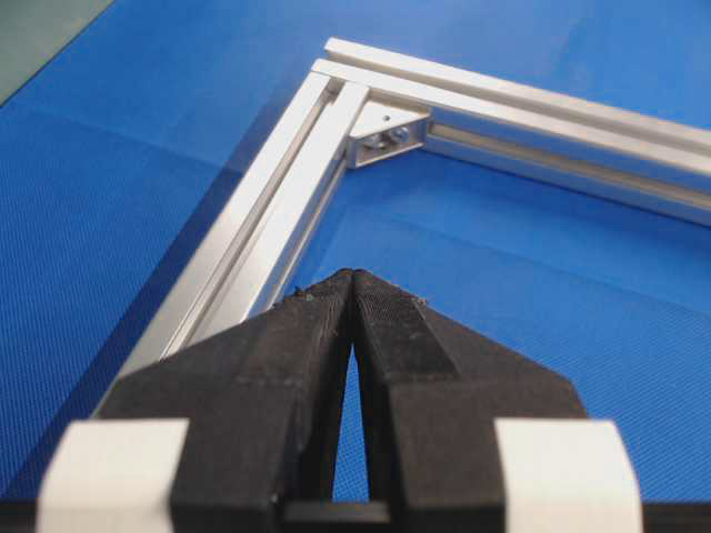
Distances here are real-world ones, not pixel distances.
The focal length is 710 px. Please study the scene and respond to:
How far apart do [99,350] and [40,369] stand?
18 mm

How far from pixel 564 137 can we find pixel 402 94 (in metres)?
0.065

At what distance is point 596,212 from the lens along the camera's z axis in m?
0.285

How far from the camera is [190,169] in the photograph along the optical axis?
0.290m

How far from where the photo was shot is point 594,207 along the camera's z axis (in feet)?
0.942

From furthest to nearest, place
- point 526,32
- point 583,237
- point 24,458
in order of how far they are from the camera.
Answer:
point 526,32 > point 583,237 > point 24,458

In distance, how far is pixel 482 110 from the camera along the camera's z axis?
0.277 meters

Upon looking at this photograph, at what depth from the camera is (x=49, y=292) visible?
0.244m

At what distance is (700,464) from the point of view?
0.706ft

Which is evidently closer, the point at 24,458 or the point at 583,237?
the point at 24,458

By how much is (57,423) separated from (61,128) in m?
0.145

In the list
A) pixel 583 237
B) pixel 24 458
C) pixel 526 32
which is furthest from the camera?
pixel 526 32

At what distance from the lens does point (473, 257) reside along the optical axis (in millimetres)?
265

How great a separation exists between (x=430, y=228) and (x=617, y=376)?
0.283 ft

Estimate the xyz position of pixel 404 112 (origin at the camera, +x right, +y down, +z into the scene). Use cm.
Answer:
(2.5, -6.0, 28.4)

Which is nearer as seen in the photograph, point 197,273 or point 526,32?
point 197,273

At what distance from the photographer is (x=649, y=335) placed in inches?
9.68

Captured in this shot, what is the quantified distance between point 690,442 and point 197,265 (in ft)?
0.540

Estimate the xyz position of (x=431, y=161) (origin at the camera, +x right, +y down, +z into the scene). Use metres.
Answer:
(0.037, -0.042, 0.298)

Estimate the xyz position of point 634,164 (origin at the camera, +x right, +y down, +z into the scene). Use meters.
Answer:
(0.114, -0.038, 0.277)

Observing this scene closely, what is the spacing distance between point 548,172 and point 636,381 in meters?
0.095

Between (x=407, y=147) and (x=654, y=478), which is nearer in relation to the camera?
(x=654, y=478)

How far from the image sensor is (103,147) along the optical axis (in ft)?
0.973
